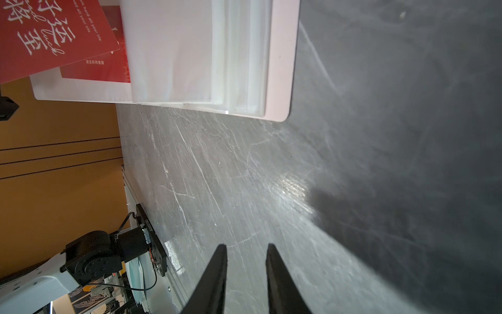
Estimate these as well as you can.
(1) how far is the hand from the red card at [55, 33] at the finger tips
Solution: 30.6cm
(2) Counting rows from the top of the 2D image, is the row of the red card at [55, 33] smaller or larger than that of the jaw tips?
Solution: smaller
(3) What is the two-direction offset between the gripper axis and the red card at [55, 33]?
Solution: 22.4cm to the left / 11.3cm up
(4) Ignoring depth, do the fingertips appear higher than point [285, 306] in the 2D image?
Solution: yes
